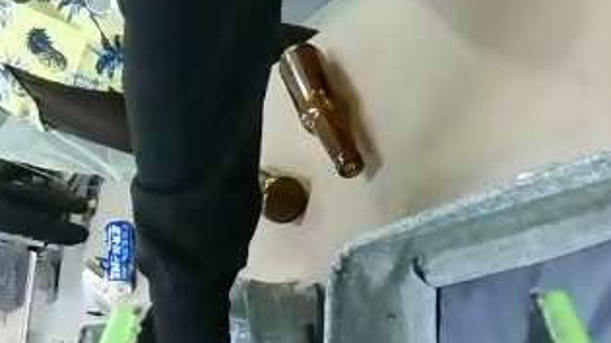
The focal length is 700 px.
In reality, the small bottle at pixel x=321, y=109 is 0.05 m wide.
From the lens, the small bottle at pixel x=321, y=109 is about 0.70 m away.
